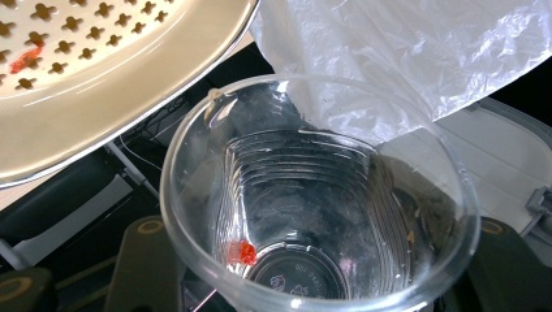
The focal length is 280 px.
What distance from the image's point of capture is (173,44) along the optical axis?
0.143 m

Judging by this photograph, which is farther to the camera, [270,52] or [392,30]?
[270,52]

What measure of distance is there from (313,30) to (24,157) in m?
0.160

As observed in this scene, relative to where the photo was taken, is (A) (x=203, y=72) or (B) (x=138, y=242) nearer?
(B) (x=138, y=242)

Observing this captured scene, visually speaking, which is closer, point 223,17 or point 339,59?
point 223,17

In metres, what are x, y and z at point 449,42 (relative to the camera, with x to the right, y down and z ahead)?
(0.092, -0.060, 0.147)

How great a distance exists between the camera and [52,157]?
11.9 centimetres

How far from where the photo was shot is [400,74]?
16.9 centimetres

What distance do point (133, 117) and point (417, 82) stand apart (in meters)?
0.159

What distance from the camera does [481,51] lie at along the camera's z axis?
0.142 m

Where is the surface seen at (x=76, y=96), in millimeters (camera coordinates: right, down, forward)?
(-88, -26, 124)

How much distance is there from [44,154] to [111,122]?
29 mm

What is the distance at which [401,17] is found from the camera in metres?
0.150

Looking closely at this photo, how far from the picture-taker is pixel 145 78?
0.462 feet

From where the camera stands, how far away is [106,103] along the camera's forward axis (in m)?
0.132

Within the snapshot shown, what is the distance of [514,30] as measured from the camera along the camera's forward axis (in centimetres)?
13.1

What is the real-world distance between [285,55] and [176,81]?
8.2 cm
